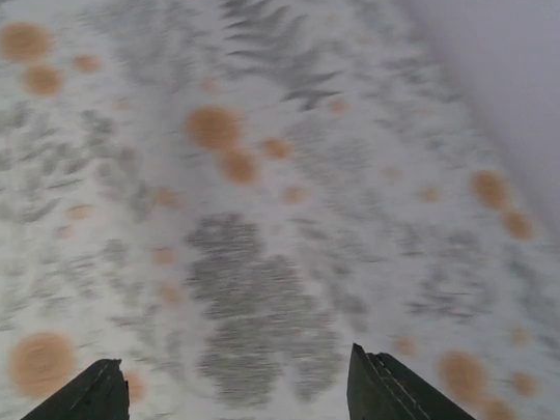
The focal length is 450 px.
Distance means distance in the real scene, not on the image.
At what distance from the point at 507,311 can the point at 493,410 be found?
0.084m

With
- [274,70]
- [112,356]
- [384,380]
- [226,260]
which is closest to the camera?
[384,380]

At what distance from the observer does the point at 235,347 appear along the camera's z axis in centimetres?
30.8

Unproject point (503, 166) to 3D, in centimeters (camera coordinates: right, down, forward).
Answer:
(21.7, -4.2, 45.8)

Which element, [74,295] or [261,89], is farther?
[261,89]

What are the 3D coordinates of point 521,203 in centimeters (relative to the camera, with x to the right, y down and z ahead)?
(22.7, -0.6, 44.5)

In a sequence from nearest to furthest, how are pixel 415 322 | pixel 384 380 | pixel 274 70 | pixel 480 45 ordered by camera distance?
pixel 384 380 → pixel 415 322 → pixel 274 70 → pixel 480 45

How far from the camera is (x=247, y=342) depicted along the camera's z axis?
31.2 centimetres

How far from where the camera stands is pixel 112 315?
0.291 meters

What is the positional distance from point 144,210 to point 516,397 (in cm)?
32.4

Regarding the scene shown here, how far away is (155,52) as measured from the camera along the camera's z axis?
38.7 cm

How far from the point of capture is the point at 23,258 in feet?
0.941

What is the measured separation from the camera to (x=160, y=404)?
10.95 inches

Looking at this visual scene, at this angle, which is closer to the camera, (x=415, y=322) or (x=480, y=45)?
(x=415, y=322)

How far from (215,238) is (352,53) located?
0.811 ft

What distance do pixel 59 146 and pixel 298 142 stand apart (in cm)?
19.6

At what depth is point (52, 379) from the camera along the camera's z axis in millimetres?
264

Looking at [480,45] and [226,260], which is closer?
[226,260]

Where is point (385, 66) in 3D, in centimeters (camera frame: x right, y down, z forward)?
(10.5, -14.4, 46.5)

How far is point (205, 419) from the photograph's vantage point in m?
0.283

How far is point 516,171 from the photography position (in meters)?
0.457

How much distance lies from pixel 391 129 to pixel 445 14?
14.5 cm

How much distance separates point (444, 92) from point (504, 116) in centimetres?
6.1
